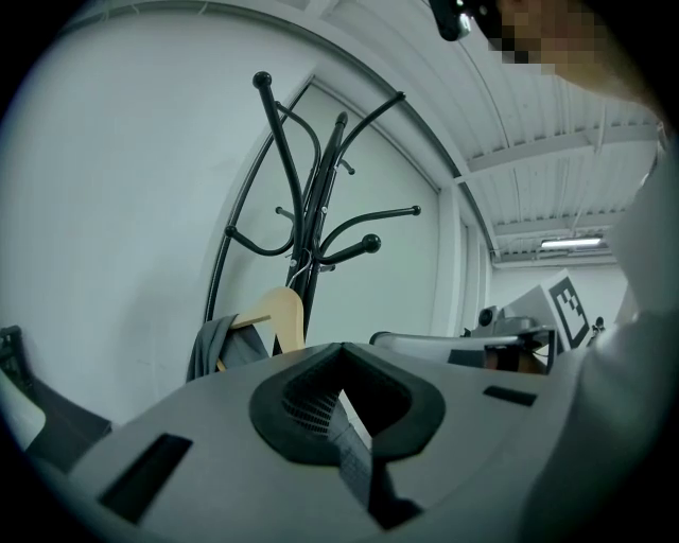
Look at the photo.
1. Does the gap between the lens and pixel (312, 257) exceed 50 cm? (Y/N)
N
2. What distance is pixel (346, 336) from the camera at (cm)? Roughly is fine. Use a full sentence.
From where the picture was taken, pixel (346, 336) is about 76 cm away.
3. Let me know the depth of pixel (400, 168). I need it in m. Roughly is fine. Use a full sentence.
Pixel (400, 168) sits 1.10 m from the camera.
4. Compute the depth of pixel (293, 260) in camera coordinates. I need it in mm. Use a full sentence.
The estimated depth of pixel (293, 260) from the camera is 235 mm.
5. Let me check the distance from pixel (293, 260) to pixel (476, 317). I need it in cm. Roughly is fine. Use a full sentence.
The segment joining pixel (293, 260) and pixel (476, 317) has a length of 243 cm.
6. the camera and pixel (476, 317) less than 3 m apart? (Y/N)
Y
